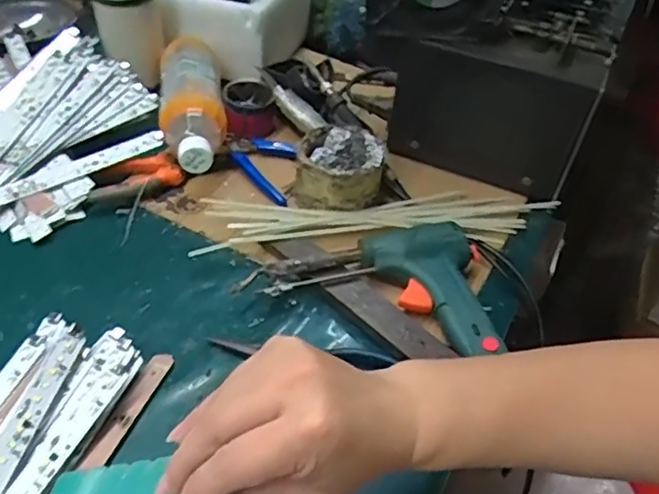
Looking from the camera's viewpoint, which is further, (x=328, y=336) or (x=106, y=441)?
(x=328, y=336)

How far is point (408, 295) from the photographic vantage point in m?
0.50

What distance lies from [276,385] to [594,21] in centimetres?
69.1

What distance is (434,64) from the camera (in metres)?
0.57

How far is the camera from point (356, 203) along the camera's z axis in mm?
563

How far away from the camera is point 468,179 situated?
638mm

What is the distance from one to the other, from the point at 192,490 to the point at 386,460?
0.303 ft

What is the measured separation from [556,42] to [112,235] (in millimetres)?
438

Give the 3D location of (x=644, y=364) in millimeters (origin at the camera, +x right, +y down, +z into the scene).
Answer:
(180, 67, 346)

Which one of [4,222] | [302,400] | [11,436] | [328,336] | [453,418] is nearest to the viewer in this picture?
[302,400]

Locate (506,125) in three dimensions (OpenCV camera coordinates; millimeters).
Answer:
(171, -117, 584)

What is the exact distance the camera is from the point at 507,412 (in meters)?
0.32

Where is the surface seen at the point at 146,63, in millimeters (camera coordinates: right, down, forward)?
(-208, -209, 690)

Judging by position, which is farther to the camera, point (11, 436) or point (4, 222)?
point (4, 222)

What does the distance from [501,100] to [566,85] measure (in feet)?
0.20

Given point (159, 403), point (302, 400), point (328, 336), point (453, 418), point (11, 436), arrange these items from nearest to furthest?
1. point (302, 400)
2. point (453, 418)
3. point (11, 436)
4. point (159, 403)
5. point (328, 336)

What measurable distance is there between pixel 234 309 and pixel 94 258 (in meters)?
0.14

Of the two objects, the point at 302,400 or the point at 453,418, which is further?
the point at 453,418

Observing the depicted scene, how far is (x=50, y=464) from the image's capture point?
37.9 cm

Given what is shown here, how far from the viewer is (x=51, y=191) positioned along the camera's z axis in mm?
561

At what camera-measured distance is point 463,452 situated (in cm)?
31.7

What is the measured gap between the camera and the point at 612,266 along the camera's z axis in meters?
1.43

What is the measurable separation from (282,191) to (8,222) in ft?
0.83
